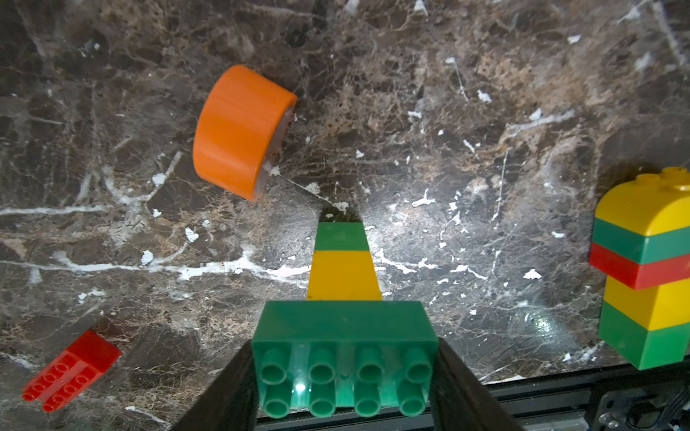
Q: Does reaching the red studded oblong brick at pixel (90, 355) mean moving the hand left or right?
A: left
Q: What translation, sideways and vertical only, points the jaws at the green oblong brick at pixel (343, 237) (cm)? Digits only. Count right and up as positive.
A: (+0.1, +1.1)
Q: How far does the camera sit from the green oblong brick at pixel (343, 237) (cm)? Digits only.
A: 14.6
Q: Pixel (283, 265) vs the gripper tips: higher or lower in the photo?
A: higher
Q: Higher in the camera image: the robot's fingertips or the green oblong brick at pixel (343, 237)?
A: the green oblong brick at pixel (343, 237)
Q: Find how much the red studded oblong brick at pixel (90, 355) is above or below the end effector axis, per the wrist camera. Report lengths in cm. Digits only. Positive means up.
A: -8.7
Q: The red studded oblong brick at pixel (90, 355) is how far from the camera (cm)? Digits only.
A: 18.7
